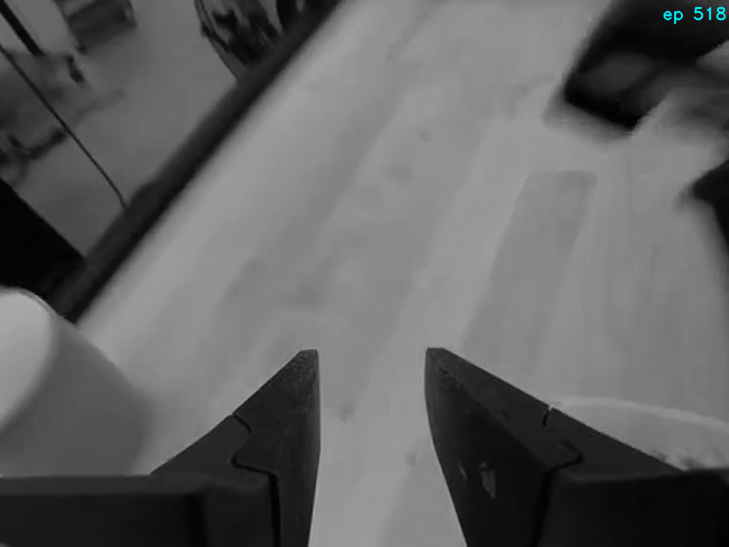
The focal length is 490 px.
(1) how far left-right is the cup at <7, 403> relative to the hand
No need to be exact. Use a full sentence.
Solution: The left/right displacement of the cup at <7, 403> relative to the tool tip is 17 cm to the left.
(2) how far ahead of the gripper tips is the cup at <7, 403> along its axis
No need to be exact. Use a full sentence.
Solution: Moving straight along its axis, the tool tip reaches the level of the cup at <7, 403> after 11 cm.
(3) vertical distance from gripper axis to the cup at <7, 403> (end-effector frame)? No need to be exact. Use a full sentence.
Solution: In the gripper's frame, the cup at <7, 403> sits relative to its pointing line, up or down, at 9 cm down.
